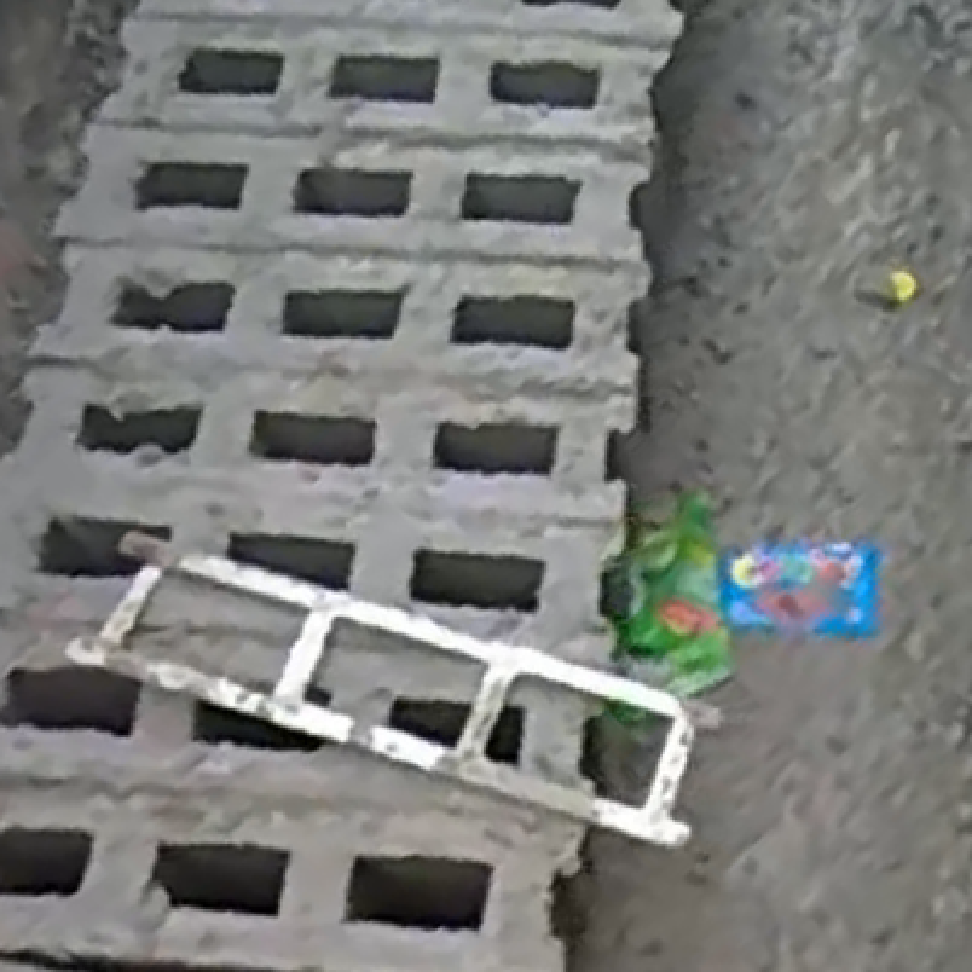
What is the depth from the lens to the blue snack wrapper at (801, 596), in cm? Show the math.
Edge pixels: (720, 587), (879, 590)
Physical span across the view ≈ 12.1 cm
Span in the image = √((879 − 720)² + (590 − 587)²) = 159 px
Focal length ≈ 1860 px
Distance from the camera = focal length × physical span / span in the image = 1860 × 12.1 / 159 = 141.5 cm
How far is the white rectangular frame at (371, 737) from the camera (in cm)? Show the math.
Edge pixels: (75, 640), (691, 834)
Physical span across the view ≈ 38.0 cm
Span in the image = √((691 − 75)² + (834 − 640)²) = 646 px
Distance from the camera = focal length × physical span / span in the image = 1860 × 38.0 / 646 = 109.4 cm
